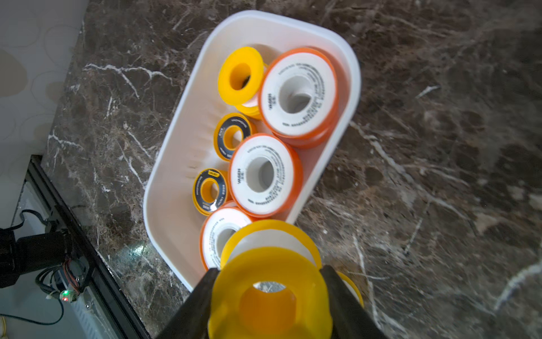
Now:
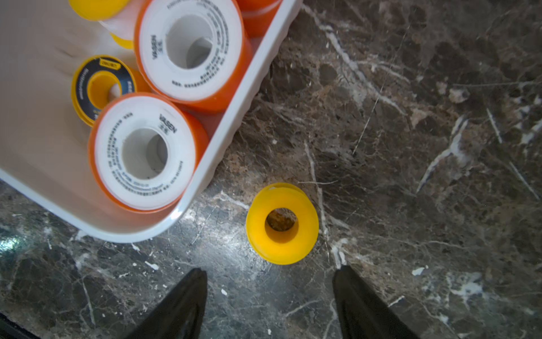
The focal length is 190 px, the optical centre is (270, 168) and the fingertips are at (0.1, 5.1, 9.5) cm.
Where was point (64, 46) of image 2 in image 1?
[191, 164]
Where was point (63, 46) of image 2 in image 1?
[190, 164]
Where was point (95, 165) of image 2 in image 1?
[202, 247]
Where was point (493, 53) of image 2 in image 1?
out of view
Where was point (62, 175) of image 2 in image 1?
[184, 249]
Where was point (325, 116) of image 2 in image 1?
[372, 213]
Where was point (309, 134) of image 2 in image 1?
[357, 228]
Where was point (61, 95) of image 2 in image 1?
[186, 191]
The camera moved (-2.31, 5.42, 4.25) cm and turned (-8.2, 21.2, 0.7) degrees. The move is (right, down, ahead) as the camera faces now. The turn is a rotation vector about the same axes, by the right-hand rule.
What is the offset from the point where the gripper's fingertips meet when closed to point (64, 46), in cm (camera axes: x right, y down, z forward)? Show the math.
Match in image 1: (191, 164)
Lens distortion: small, but non-square pixels can throw off triangulation
Depth ~ 14.9 cm
Right of the camera ~ -16.2 cm
Down from the camera ~ -9.0 cm
Offset = (right, down, depth) - fingertips = (-16.2, -9.0, 14.9) - (0.1, 5.1, 9.5) = (-16.3, -14.1, 5.4) cm
Between the fingers? no
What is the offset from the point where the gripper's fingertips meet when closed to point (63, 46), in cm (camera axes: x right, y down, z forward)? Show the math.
Match in image 1: (190, 164)
Lens distortion: small, but non-square pixels can throw off triangulation
Depth ~ 14.9 cm
Right of the camera ~ -16.3 cm
Down from the camera ~ -8.9 cm
Offset = (right, down, depth) - fingertips = (-16.3, -8.9, 14.9) - (0.1, 5.1, 9.5) = (-16.4, -14.0, 5.4) cm
Between the fingers? no
